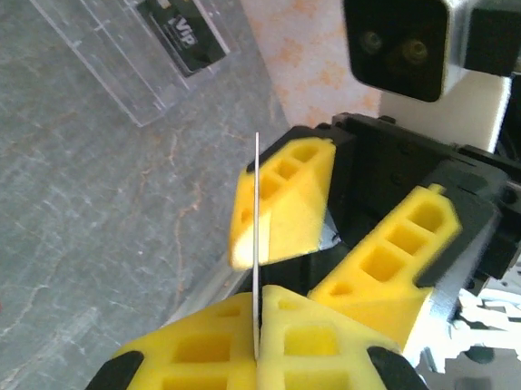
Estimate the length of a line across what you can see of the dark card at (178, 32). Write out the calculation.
True span ≈ 5.1 cm
Opposite edges: (163, 43), (203, 15)
Span in the image = √((203 − 163)² + (43 − 15)²) = 49 px
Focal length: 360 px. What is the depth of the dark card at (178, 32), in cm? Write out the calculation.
Depth = focal length × true span ÷ span in the image = 360 × 5.1 ÷ 49 = 37.5 cm
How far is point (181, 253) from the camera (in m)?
0.396
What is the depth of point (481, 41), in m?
0.116
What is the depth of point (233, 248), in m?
0.134
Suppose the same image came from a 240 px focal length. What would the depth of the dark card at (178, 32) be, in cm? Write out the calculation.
Depth = focal length × true span ÷ span in the image = 240 × 5.1 ÷ 49 = 25.0 cm
